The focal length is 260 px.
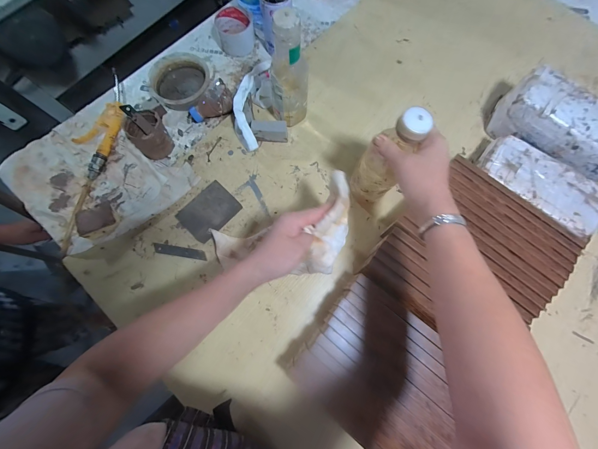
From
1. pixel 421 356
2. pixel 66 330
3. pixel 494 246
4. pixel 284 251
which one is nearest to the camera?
pixel 284 251

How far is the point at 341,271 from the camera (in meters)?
0.473

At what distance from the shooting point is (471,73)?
58.6 centimetres

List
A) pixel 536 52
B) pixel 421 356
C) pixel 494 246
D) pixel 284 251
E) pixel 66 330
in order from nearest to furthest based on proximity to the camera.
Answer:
1. pixel 284 251
2. pixel 421 356
3. pixel 494 246
4. pixel 536 52
5. pixel 66 330

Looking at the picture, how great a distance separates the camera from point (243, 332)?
0.450m

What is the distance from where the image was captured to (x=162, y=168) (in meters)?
0.519

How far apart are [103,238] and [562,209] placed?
0.815 m

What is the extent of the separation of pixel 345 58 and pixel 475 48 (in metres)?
0.305

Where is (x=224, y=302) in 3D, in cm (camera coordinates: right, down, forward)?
(-9.3, 9.8, 32.5)

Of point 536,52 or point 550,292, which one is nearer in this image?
point 550,292

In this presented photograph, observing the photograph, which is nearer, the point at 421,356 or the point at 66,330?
the point at 421,356

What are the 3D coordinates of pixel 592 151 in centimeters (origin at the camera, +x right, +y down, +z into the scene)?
(49.8, -12.3, 44.1)

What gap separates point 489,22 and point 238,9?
1.930 ft

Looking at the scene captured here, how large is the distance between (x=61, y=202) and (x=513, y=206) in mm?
852

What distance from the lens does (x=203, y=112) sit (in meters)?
0.548

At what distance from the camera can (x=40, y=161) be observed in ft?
1.795

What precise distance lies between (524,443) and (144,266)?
1.759ft

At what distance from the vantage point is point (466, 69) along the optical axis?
58.8cm

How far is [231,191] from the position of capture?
1.660 feet

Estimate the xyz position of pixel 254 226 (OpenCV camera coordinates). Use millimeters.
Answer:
(-84, 4, 493)

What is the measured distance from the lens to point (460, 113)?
562mm

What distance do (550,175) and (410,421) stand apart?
0.468 m

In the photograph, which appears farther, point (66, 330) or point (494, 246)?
point (66, 330)
